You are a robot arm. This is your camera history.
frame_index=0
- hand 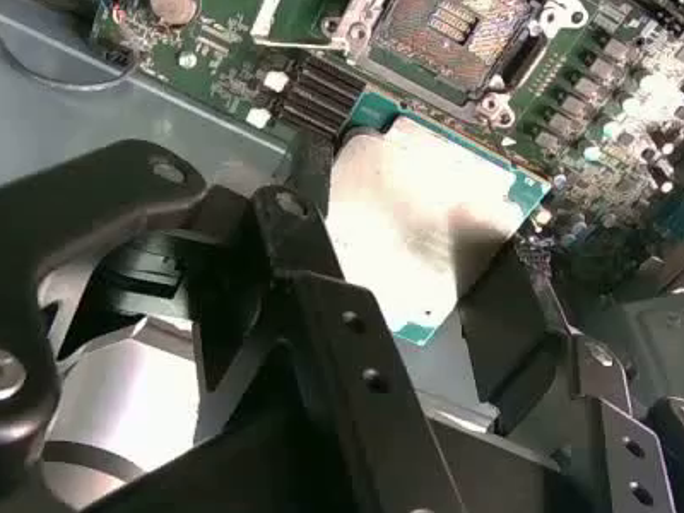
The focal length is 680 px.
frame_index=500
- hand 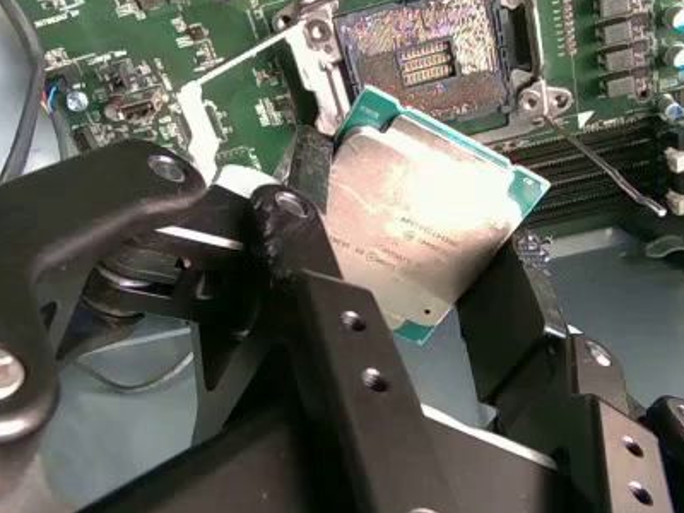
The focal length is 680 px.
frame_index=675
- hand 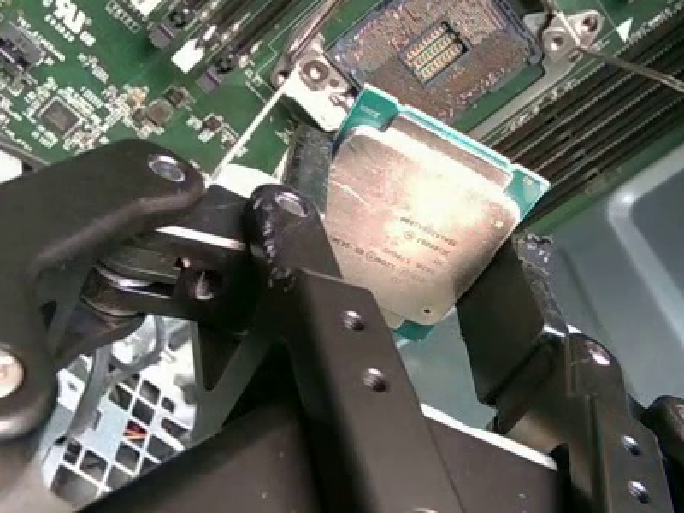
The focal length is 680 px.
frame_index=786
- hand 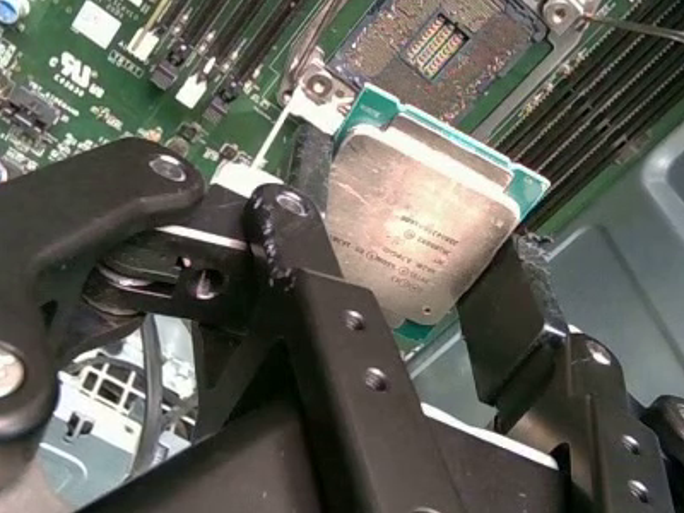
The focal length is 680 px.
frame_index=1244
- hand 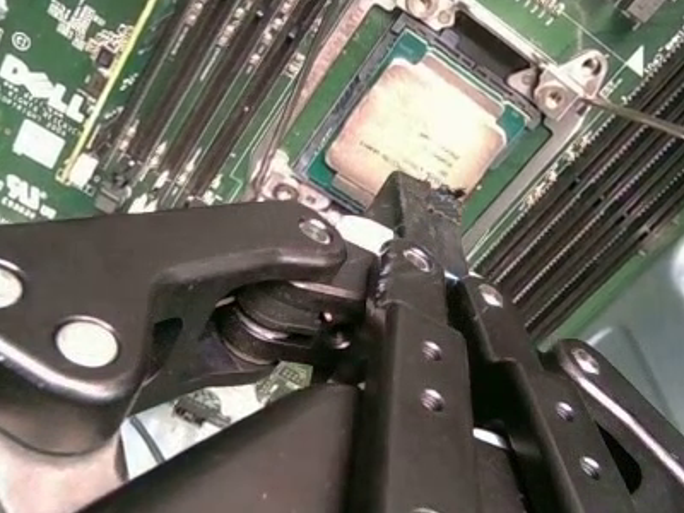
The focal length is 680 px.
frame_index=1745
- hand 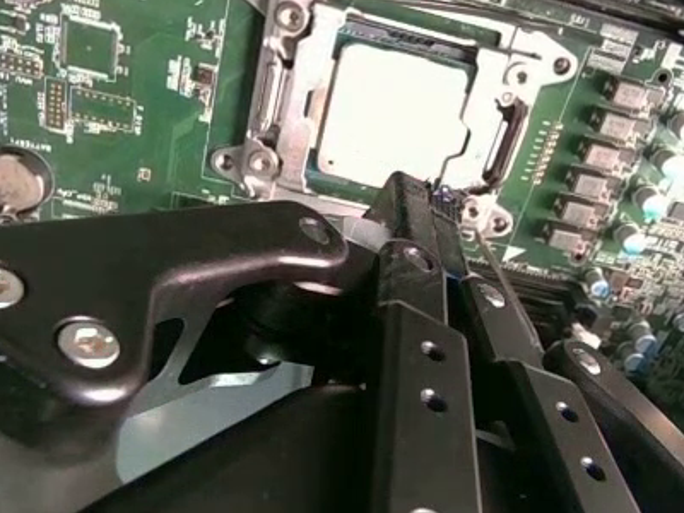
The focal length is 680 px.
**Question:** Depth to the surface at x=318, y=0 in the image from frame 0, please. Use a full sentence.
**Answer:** From the look of it, the surface at x=318, y=0 in the image from frame 0 is 11.8 in from the camera.

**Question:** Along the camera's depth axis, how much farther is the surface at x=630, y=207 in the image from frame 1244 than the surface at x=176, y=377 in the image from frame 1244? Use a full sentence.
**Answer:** Compared with the surface at x=176, y=377 in the image from frame 1244, the surface at x=630, y=207 in the image from frame 1244 is farther from the lens by 4.1 in.

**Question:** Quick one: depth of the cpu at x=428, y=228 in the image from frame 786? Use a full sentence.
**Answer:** Relative to the camera, the cpu at x=428, y=228 in the image from frame 786 sits at a depth of 5.6 in.

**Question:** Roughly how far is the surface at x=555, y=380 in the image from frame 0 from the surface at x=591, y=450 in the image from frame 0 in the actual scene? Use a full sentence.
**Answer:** The real-world distance between the surface at x=555, y=380 in the image from frame 0 and the surface at x=591, y=450 in the image from frame 0 is approximately 1.0 in.

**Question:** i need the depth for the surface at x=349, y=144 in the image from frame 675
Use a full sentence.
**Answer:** The camera is separated from the surface at x=349, y=144 in the image from frame 675 by 5.5 in.

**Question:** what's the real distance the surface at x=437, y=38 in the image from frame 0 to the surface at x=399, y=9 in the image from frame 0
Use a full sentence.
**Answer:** Between the surface at x=437, y=38 in the image from frame 0 and the surface at x=399, y=9 in the image from frame 0, the distance is 0.8 in.

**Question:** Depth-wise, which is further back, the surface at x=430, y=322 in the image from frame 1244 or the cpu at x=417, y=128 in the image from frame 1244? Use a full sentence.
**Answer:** Between the surface at x=430, y=322 in the image from frame 1244 and the cpu at x=417, y=128 in the image from frame 1244, the object deeper in the scene is the cpu at x=417, y=128 in the image from frame 1244.

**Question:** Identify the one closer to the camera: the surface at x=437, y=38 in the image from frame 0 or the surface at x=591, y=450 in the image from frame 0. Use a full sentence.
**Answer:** When the surface at x=437, y=38 in the image from frame 0 and the surface at x=591, y=450 in the image from frame 0 are compared by distance to the camera, the closer is the surface at x=591, y=450 in the image from frame 0.

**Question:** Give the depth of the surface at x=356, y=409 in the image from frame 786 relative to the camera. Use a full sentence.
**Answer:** Seen from the camera, the surface at x=356, y=409 in the image from frame 786 lies at a depth of 3.0 in.

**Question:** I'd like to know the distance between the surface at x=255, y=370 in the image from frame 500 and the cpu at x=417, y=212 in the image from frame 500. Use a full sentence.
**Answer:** The distance separating the surface at x=255, y=370 in the image from frame 500 and the cpu at x=417, y=212 in the image from frame 500 is roughly 2.3 in.

